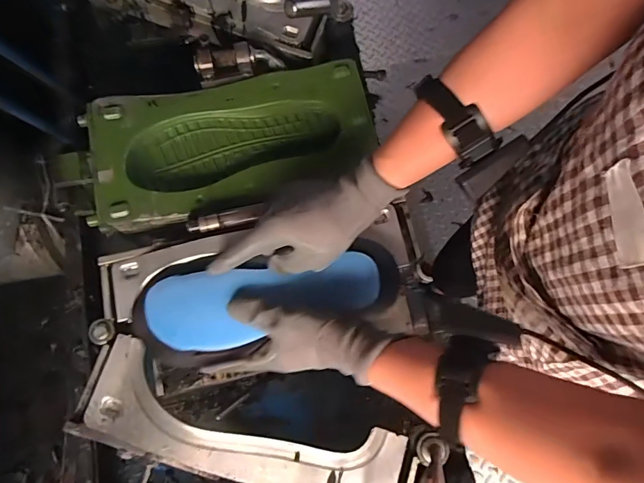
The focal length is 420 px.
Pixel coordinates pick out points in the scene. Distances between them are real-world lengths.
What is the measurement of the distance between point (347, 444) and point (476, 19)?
65.46 inches

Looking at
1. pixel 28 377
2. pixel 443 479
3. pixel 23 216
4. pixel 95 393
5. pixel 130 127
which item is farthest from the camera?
pixel 28 377

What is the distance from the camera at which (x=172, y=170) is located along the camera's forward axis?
560mm

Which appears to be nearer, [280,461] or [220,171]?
[280,461]

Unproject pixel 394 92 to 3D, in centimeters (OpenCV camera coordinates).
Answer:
(26.9, -54.9, 154.5)

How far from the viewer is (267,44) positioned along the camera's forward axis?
60.4cm

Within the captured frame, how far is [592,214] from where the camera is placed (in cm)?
27.5

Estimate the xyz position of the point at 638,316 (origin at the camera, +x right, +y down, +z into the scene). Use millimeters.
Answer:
(190, 45, 246)

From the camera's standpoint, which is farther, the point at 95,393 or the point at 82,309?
the point at 82,309

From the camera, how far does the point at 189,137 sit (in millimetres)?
579

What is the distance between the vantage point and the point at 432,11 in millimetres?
1653

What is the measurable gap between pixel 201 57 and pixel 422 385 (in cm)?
47.9

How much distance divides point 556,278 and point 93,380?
483 mm

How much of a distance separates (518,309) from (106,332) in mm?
461

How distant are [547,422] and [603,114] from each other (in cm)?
20.8

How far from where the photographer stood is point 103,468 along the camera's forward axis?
23.30 inches

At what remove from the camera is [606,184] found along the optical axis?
0.26 metres

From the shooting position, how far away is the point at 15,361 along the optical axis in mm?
1187

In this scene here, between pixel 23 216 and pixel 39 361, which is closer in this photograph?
pixel 23 216

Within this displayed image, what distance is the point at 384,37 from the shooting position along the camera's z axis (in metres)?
1.61

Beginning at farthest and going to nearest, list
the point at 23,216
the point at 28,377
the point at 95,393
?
the point at 28,377 > the point at 23,216 > the point at 95,393

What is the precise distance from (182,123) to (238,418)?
1.371 feet

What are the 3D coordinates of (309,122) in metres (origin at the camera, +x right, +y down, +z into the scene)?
(-0.017, -0.163, 0.579)
